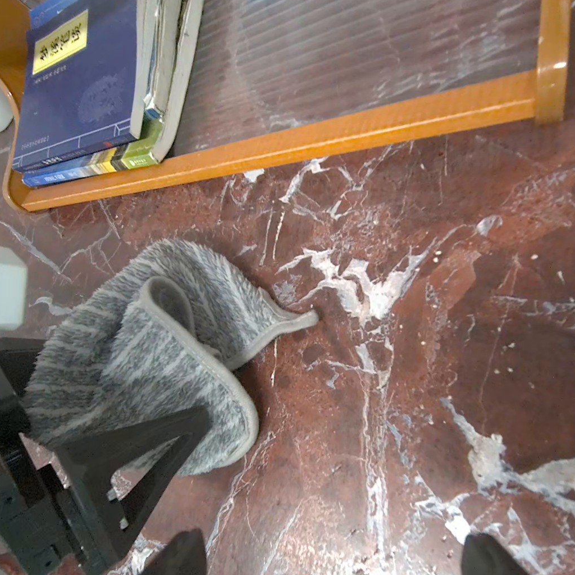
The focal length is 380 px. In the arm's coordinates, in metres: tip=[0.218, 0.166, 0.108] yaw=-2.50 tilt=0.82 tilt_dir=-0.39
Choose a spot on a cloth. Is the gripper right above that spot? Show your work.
Cloth: pixel (154, 318)
Where the gripper would land: (437, 486)
Error right in the picture ≈ -0.147 m
Error up in the picture ≈ 0.082 m
Picture right, in the arm's axes = (cos(yaw), sin(yaw)) = (cos(-2.50), sin(-2.50)) = (-0.801, -0.598)
Picture up, in the arm's axes = (-sin(yaw), cos(yaw)) = (0.598, -0.801)
Move = error right · picture right + error up · picture up = -0.147 · (-0.801, -0.598) + 0.082 · (0.598, -0.801) = (0.167, 0.022) m
Goal = tip + move = (0.218, 0.166) + (0.167, 0.022) = (0.385, 0.188) m
Length of the move = √(0.167² + 0.022²) = 0.168 m
Lined up (within 0.02 m)? 0.168 ≥ 0.02, so no
